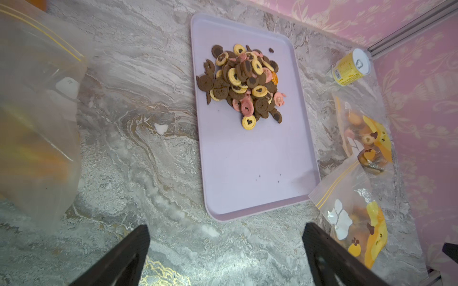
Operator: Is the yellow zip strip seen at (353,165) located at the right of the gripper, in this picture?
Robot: Yes.
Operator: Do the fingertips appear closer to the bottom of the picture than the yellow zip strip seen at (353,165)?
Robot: Yes.
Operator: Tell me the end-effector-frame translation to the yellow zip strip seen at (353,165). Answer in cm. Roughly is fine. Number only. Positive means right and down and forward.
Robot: (29, 13, 24)
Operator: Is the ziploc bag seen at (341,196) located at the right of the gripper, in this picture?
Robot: Yes.
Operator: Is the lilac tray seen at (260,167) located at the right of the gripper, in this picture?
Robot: Yes.
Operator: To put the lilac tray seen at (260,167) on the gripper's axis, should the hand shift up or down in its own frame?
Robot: down
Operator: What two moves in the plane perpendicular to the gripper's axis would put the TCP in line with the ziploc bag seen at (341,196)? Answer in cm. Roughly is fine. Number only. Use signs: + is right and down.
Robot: (24, 16)
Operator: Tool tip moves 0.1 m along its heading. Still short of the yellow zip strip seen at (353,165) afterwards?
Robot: Yes.
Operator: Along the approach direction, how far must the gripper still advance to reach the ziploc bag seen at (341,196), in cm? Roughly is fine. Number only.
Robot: 19
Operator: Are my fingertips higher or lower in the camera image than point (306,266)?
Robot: Higher.
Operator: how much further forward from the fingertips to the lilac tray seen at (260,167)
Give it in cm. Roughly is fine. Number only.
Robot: 20
